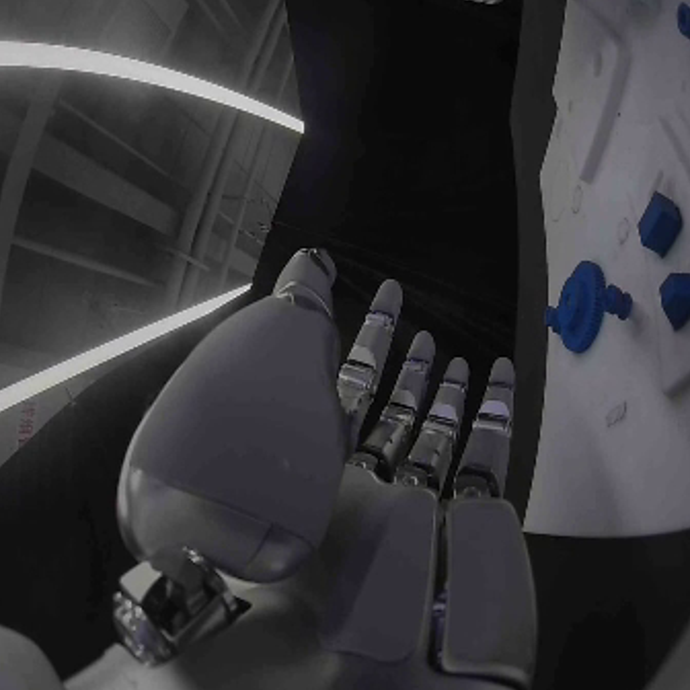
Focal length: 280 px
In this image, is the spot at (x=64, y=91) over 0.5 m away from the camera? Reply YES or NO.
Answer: YES
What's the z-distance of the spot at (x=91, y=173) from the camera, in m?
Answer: 1.325 m, roughly.
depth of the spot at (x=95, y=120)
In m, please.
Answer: It's about 1.229 m away.
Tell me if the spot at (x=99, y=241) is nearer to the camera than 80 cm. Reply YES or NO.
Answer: NO
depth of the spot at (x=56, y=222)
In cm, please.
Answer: Looks like 121.7 cm.
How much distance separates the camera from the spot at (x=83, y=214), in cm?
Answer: The camera is 139.5 cm from the spot at (x=83, y=214).
